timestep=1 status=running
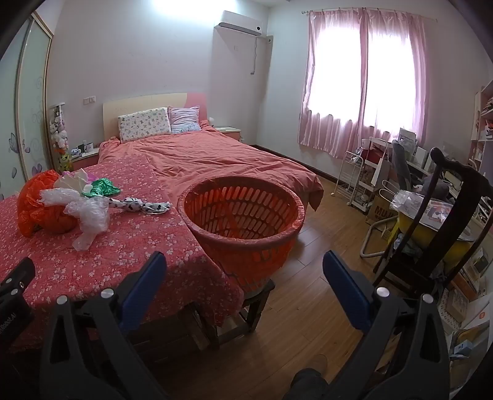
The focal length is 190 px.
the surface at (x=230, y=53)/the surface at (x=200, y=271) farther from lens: The surface at (x=230, y=53)
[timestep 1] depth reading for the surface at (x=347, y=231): 5.0 ft
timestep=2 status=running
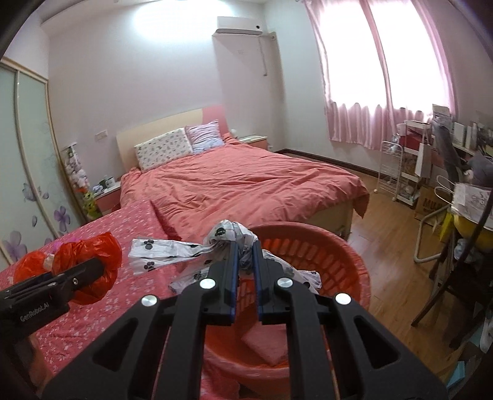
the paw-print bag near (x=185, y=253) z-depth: 0.4 ft
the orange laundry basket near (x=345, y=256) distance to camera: 0.9 ft
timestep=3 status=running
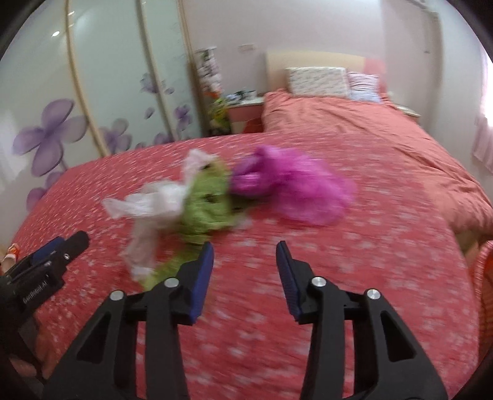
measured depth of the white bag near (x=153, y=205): 0.6 ft
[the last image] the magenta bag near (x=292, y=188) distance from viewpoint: 0.7 ft
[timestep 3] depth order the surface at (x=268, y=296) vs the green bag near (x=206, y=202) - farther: The green bag near (x=206, y=202)
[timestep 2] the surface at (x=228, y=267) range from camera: 0.3 ft
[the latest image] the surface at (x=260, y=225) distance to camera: 0.7 ft
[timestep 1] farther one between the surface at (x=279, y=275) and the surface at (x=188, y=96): The surface at (x=188, y=96)
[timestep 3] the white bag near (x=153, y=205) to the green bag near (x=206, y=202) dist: 0.2 ft
